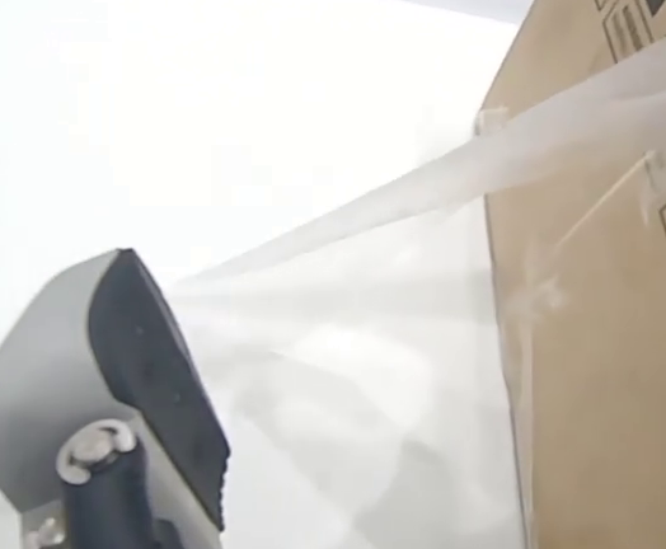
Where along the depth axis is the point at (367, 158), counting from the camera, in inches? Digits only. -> 10.8
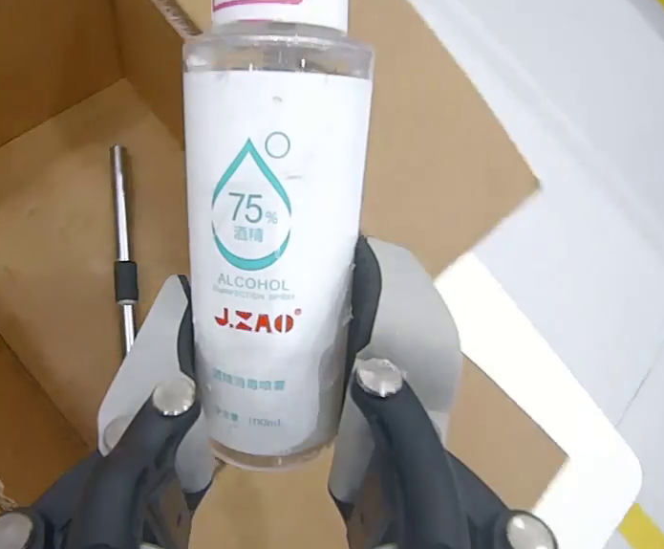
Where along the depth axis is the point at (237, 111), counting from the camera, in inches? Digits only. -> 3.5
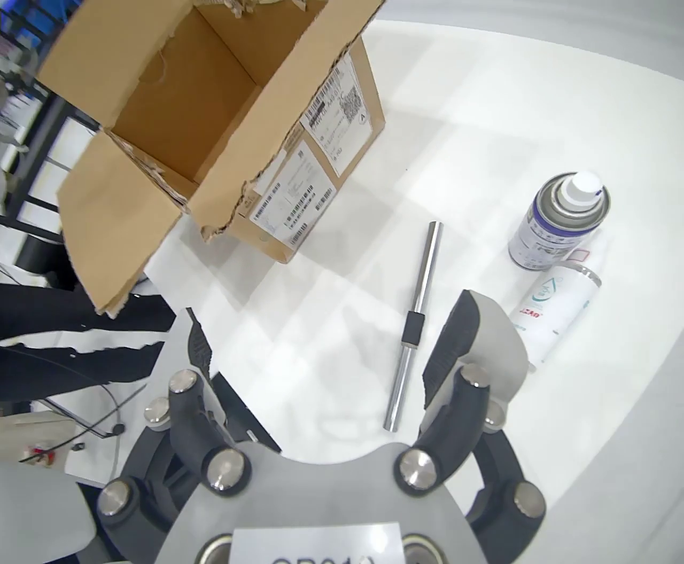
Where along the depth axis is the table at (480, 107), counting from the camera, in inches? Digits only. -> 11.8
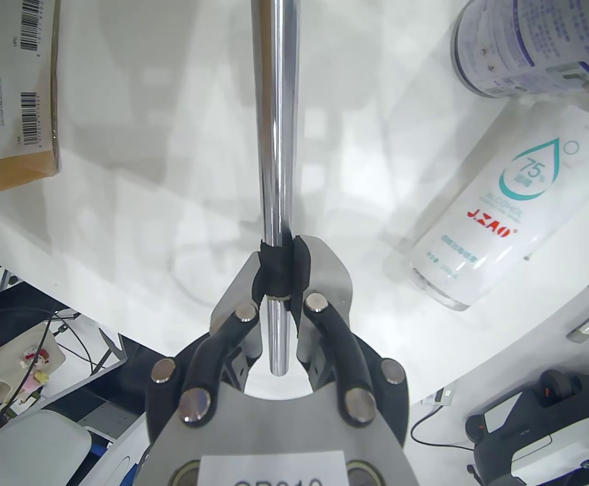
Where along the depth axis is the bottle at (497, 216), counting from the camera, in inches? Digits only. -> 3.4
